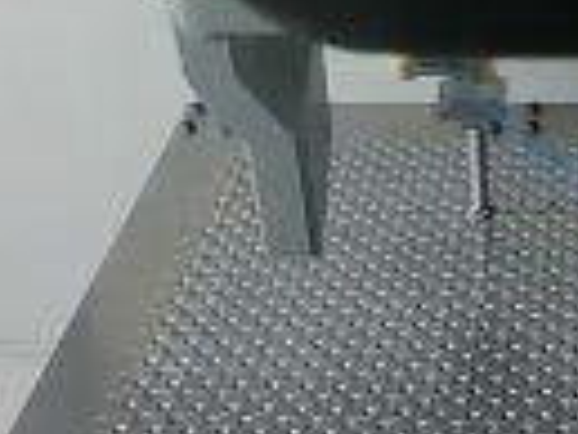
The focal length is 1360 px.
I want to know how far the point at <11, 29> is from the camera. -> About 168.0 centimeters from the camera.
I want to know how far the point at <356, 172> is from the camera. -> About 100.2 centimeters from the camera.
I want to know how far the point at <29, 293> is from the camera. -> About 191.5 centimeters from the camera.
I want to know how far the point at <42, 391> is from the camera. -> About 83.3 centimeters from the camera.
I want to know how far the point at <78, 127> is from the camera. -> About 174.5 centimeters from the camera.
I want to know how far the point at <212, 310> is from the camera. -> About 87.8 centimeters from the camera.
